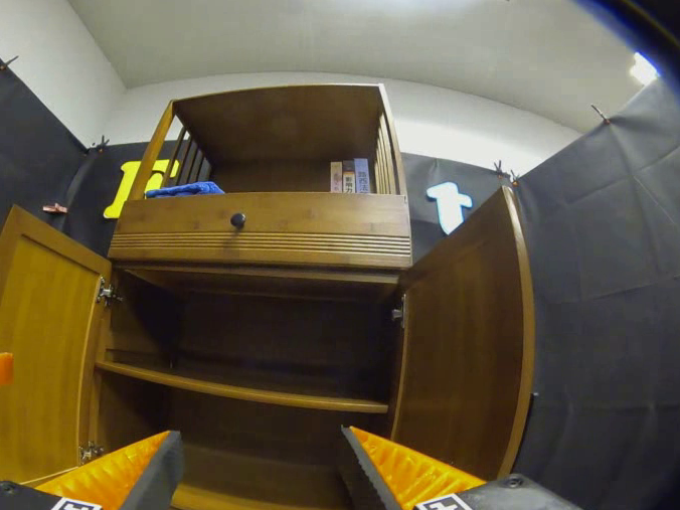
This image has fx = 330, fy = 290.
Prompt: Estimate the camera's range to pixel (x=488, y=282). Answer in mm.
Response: 258 mm

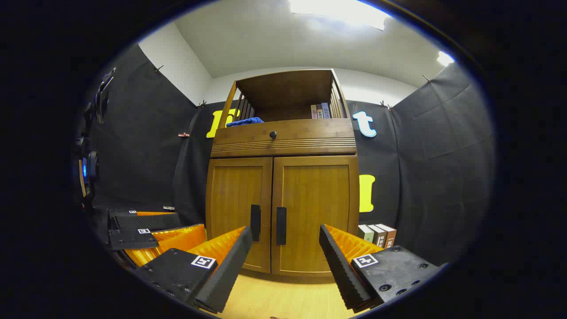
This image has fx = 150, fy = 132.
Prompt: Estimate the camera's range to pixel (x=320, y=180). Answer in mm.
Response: 430 mm

